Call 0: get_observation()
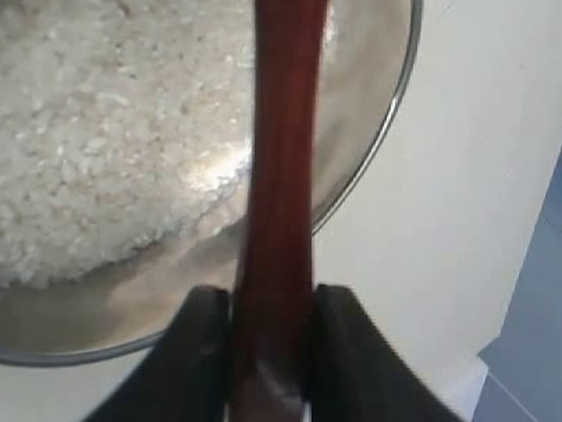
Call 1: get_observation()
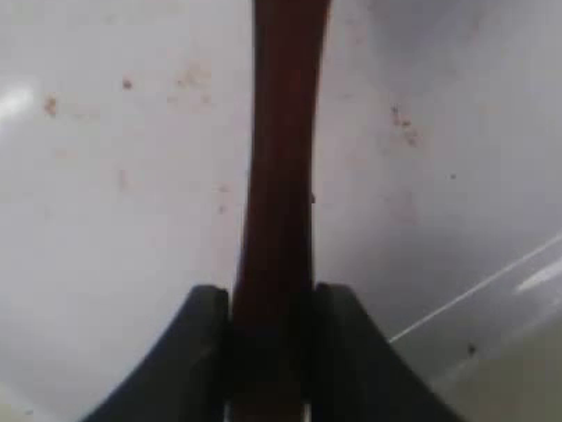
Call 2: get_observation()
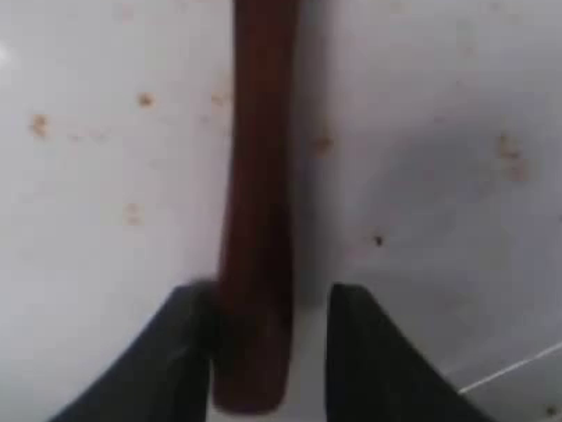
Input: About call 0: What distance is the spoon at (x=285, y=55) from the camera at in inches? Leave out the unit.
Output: 3.4
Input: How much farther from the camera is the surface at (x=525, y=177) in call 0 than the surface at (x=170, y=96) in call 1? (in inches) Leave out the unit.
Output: 12.9
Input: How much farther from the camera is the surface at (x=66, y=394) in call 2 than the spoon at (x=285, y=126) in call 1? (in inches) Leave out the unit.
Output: 2.0
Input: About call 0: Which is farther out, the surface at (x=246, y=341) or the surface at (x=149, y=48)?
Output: surface at (x=149, y=48)
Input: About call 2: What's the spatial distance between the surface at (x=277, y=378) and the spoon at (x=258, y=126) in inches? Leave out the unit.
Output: 2.2
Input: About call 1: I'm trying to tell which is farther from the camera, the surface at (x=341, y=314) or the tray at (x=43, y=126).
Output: tray at (x=43, y=126)
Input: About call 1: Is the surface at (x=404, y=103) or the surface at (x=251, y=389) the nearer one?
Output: surface at (x=251, y=389)
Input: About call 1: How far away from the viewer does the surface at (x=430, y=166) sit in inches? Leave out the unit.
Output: 6.5
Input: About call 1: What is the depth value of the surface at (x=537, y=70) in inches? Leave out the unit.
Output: 6.1
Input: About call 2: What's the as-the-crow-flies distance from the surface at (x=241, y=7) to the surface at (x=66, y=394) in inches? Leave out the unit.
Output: 3.6
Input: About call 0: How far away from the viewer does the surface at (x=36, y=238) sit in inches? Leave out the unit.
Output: 6.8
